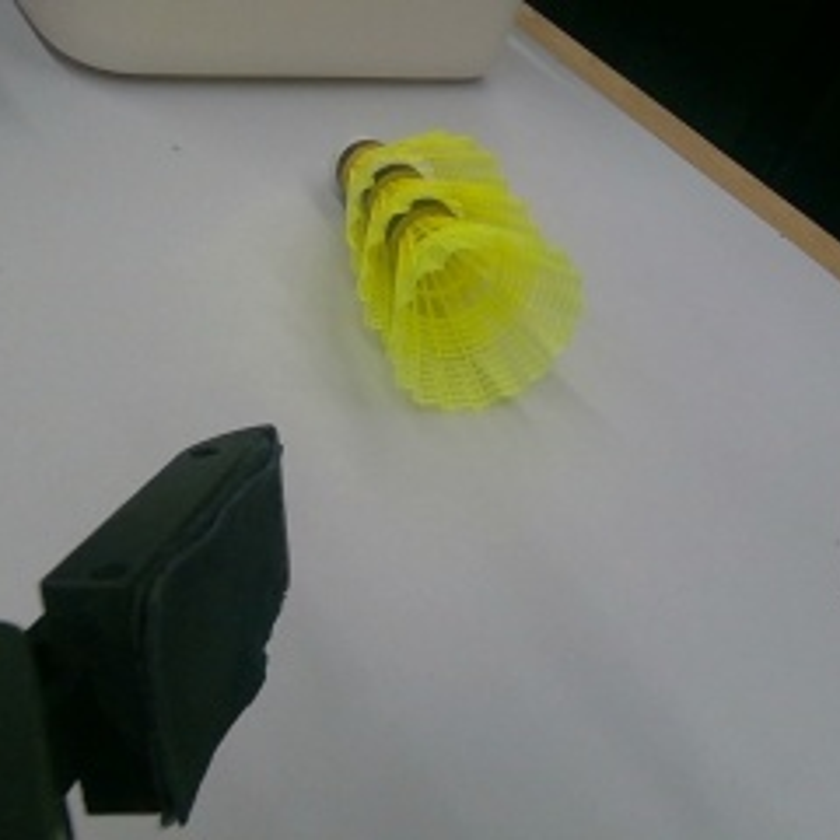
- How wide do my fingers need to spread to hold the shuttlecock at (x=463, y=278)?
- 62 millimeters
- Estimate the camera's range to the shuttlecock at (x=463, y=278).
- Its depth is about 271 millimeters.
